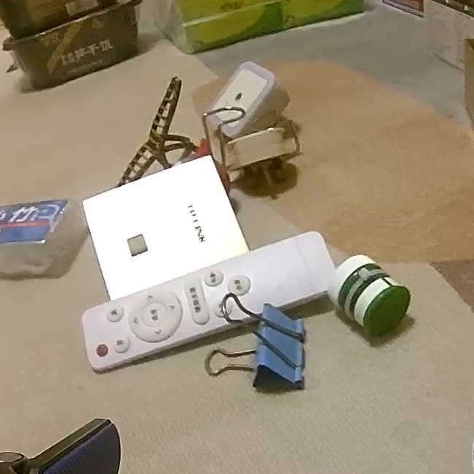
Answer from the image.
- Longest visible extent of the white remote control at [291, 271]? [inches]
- My estimate is 5.7 inches.
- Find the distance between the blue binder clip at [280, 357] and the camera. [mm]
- 265 millimeters or so.
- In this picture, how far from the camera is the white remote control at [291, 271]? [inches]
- Somewhere near 11.6 inches.
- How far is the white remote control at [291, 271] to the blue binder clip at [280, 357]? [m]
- 0.053 meters
